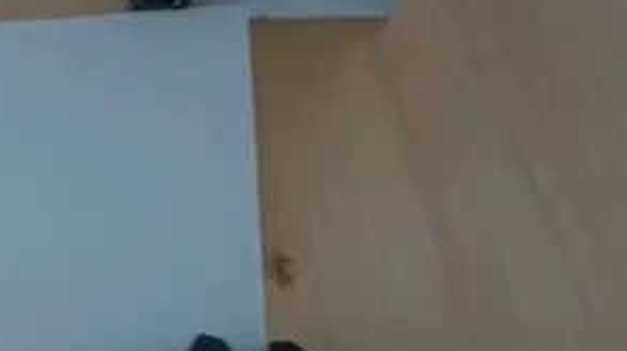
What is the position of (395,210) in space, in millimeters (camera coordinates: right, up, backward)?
(13, -6, -122)

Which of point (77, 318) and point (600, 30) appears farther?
point (600, 30)

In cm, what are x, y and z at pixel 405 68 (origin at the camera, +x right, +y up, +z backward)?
(1.5, 1.9, -13.1)

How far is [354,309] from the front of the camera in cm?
11.5

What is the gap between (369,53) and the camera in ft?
0.431

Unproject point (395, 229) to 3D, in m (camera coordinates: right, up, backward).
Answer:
(0.013, -0.009, -0.121)

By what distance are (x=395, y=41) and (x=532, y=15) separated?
25 mm

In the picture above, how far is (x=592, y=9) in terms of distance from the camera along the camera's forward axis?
0.454ft

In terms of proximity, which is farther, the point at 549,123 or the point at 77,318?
the point at 549,123

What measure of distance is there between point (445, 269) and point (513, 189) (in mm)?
18

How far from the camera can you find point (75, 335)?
4.24 inches

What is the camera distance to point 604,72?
0.441 ft

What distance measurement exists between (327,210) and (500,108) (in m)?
0.035

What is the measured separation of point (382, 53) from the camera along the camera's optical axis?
0.132 meters

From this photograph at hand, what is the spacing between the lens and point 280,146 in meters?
0.124

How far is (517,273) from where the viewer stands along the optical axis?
12.0cm

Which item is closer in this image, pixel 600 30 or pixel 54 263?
pixel 54 263

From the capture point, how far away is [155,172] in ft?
0.391

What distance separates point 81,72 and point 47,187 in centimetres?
2.3

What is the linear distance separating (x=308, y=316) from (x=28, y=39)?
7.3 cm
